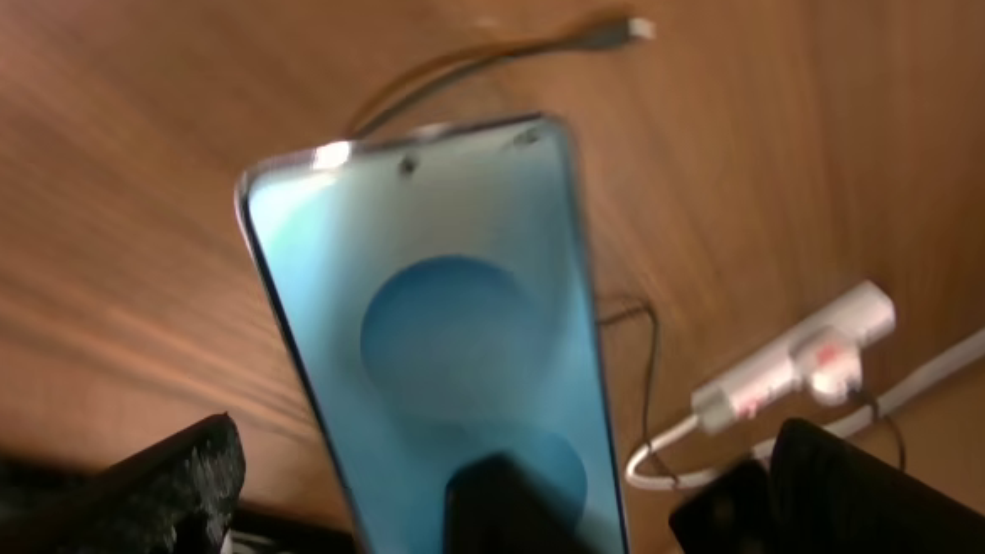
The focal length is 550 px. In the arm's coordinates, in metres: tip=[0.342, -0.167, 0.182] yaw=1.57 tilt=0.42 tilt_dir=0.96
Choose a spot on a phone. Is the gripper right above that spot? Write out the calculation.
Phone: pixel (415, 234)
Where the gripper would land: (455, 305)
Gap right in the picture ≈ -0.006 m
Gap up in the picture ≈ 0.016 m
Picture right, in the arm's axes = (cos(yaw), sin(yaw)) = (cos(1.57), sin(1.57)) = (0.001, 1.000)
Picture up, in the arm's axes = (-sin(yaw), cos(yaw)) = (-1.000, 0.001)
Move = gap right × picture right + gap up × picture up = -0.006 × (0.001, 1.000) + 0.016 × (-1.000, 0.001) = (-0.016, -0.006) m
Target = tip + move = (0.342, -0.167) + (-0.016, -0.006) = (0.326, -0.173) m
Length of the move = √((-0.016)² + (-0.006)²) = 0.017 m
Lined up (within 0.02 m)? 0.017 < 0.02, so yes
